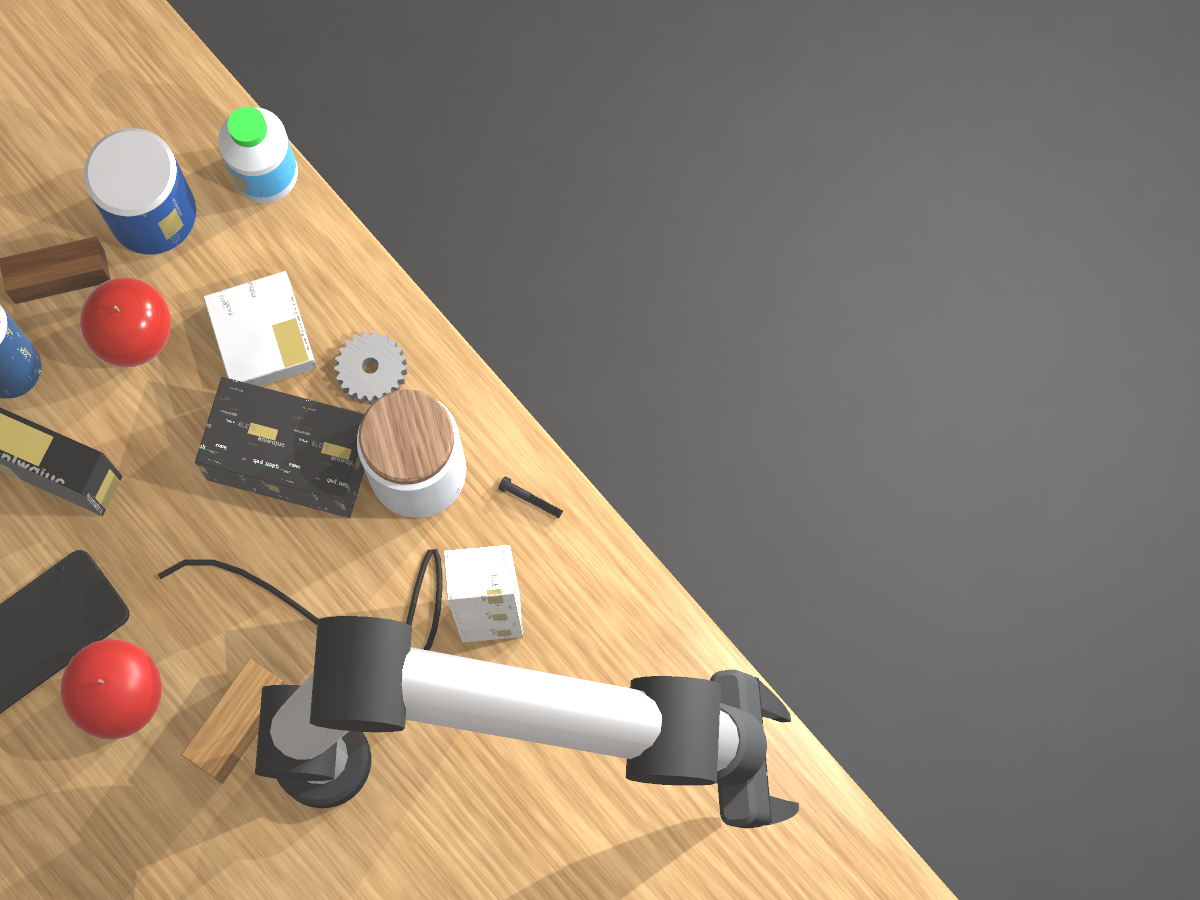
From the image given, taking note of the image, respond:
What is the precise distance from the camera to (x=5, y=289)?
214.0cm

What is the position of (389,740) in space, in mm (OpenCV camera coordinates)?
(-168, 232, 2090)

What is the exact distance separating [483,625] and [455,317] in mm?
942

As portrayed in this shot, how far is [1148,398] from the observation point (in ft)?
9.54

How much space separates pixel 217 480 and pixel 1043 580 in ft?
3.57

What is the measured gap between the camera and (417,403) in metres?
2.02

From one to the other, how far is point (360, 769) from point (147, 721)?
0.17 meters

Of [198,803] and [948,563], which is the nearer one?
[198,803]

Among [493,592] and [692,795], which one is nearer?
[493,592]

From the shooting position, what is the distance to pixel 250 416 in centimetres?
208.3

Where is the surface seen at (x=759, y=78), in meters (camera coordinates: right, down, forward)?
(0.182, -0.425, 2.997)

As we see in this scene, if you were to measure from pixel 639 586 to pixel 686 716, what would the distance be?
0.47m

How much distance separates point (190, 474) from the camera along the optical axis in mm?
2141

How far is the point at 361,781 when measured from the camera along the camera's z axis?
2056 mm

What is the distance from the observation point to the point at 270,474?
207.2 centimetres

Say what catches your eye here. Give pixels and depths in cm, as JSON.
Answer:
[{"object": "box", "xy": [260, 331], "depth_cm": 214.0}]

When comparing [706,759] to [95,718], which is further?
[95,718]

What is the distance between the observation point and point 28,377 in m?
2.13
